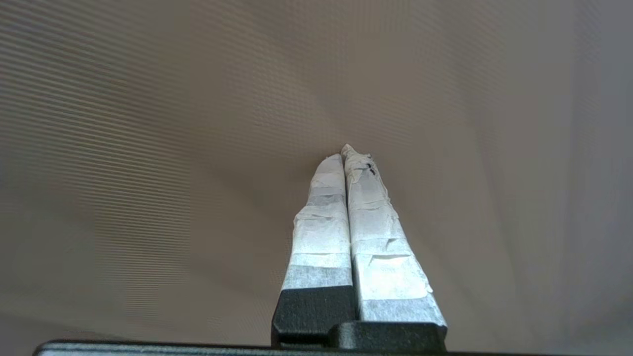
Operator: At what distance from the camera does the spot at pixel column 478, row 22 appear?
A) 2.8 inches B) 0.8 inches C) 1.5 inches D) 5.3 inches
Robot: D)
